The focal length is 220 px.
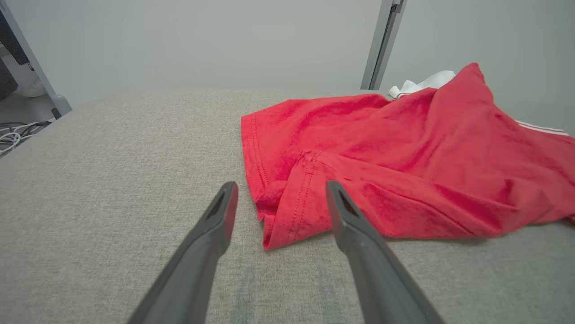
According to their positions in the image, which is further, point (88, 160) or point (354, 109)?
point (354, 109)

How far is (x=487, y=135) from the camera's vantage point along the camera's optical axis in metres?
0.24

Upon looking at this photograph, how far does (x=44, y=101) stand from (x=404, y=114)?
1.57 m

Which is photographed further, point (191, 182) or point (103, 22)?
point (103, 22)

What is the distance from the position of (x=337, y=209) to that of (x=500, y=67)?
3.118ft

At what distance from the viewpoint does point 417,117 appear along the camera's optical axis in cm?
27.3

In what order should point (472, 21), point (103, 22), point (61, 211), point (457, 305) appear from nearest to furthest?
1. point (457, 305)
2. point (61, 211)
3. point (103, 22)
4. point (472, 21)

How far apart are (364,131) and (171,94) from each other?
1.030ft

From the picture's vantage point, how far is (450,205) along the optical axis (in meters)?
0.16

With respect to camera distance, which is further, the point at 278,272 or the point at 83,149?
the point at 83,149

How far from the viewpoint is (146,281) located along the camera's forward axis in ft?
0.46

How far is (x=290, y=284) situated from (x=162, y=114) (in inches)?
10.98

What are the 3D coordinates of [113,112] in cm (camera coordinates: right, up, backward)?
(-25.1, 8.8, -31.1)

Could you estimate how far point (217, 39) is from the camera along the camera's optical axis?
58.4 cm

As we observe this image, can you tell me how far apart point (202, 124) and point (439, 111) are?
295 mm

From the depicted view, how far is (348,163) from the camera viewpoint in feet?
0.61

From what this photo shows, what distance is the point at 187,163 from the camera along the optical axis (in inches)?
8.58

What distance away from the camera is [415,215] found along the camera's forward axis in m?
0.16

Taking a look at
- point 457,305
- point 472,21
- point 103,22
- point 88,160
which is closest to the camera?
point 457,305

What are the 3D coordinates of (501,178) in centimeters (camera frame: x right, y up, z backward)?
(19.0, -0.5, -18.9)

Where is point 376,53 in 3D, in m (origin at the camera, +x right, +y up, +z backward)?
(0.260, 0.348, -0.632)

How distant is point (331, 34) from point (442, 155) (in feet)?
1.71

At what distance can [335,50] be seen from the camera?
61.9cm
